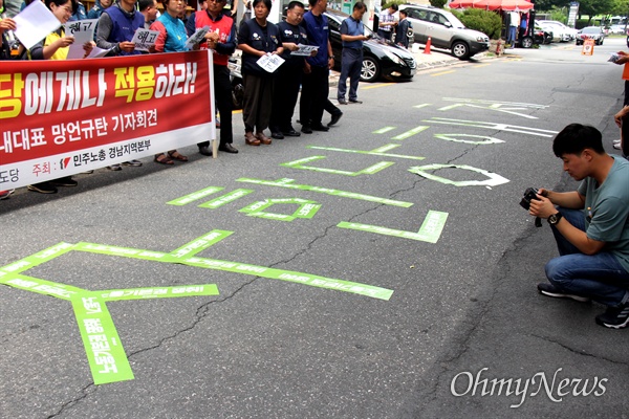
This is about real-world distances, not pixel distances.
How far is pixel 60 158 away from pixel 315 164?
111 inches

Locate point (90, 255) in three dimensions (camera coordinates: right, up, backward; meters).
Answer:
(-1.57, -0.32, -4.55)

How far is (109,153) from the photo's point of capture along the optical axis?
6316 millimetres

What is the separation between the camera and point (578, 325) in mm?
3820

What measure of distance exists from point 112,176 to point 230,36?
2.18m

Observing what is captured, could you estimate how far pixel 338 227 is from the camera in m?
5.32

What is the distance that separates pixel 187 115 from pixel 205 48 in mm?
815

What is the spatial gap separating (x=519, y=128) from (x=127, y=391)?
354 inches

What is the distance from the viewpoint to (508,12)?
36.5 metres

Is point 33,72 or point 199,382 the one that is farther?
point 33,72

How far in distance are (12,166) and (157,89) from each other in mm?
1930

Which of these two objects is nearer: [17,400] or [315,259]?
[17,400]

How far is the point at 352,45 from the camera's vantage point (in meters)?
12.4

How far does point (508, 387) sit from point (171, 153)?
5.27 m

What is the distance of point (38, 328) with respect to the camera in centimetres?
350

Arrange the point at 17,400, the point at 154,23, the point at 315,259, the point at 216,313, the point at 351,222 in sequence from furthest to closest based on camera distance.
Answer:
the point at 154,23, the point at 351,222, the point at 315,259, the point at 216,313, the point at 17,400

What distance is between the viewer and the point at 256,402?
2920 mm

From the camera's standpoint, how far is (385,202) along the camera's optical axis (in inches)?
239

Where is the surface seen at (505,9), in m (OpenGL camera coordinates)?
(10.51, 10.97, -35.62)

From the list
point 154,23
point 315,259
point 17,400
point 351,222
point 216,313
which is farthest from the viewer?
point 154,23

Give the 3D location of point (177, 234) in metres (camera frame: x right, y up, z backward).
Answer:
(-1.06, -0.19, -5.04)

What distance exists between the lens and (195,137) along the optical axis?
7.46 meters

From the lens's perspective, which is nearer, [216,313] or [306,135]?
[216,313]
